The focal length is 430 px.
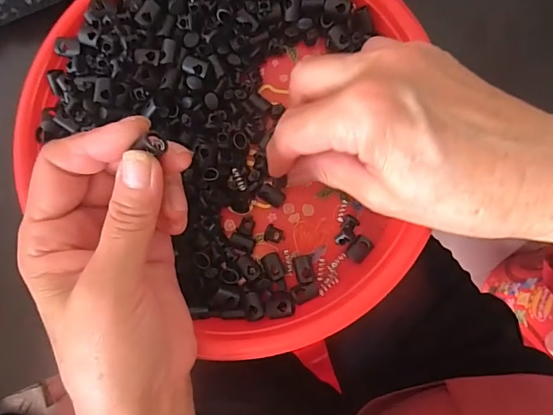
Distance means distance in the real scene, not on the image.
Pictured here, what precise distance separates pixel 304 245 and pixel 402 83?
12.0 centimetres

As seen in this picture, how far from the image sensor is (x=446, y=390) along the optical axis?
0.348 m

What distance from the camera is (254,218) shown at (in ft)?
0.840

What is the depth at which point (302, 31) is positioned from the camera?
0.257 metres

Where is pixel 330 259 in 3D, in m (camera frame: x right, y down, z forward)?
(0.031, 0.030, 0.251)

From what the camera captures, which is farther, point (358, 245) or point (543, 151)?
point (358, 245)

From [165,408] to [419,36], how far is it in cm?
23.1

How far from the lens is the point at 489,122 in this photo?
16.1 centimetres

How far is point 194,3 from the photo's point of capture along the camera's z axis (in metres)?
0.244

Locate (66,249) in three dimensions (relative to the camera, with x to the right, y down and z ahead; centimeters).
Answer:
(-8.8, 1.7, 17.9)

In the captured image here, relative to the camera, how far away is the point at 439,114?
0.521ft

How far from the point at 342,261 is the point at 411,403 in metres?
0.174

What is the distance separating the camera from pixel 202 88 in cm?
24.9

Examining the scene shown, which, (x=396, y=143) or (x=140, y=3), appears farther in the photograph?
(x=140, y=3)

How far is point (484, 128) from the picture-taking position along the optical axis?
0.524 feet

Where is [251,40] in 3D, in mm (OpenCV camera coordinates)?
(-16, -102, 258)

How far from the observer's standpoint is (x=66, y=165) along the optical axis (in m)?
0.172

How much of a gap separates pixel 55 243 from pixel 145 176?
4.9 cm

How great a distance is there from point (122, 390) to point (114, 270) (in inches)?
1.92

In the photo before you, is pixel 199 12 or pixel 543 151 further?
pixel 199 12

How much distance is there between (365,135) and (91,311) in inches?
4.83
